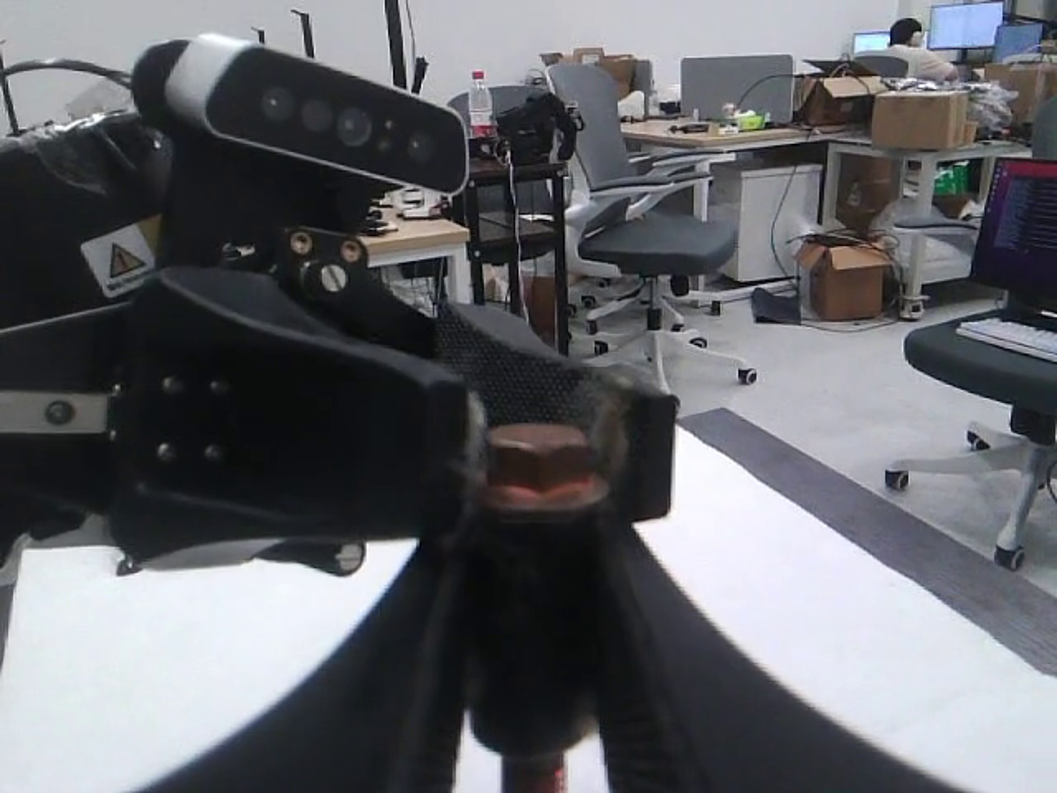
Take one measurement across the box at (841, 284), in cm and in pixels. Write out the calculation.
Actual size ≈ 30.9 cm
Opposite edges: (839, 319), (845, 247)
Apparent size = sqrt((845 - 839)^2 + (319 - 247)^2) = 72 px
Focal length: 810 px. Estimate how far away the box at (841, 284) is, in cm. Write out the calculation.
Distance = focal length * actual size / apparent size = 810 * 30.9 / 72 = 347.6 cm
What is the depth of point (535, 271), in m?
2.730
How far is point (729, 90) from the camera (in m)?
3.708
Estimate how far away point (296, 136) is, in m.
0.194
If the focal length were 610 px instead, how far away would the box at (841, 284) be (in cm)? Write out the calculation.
Distance = focal length * actual size / apparent size = 610 * 30.9 / 72 = 261.8 cm
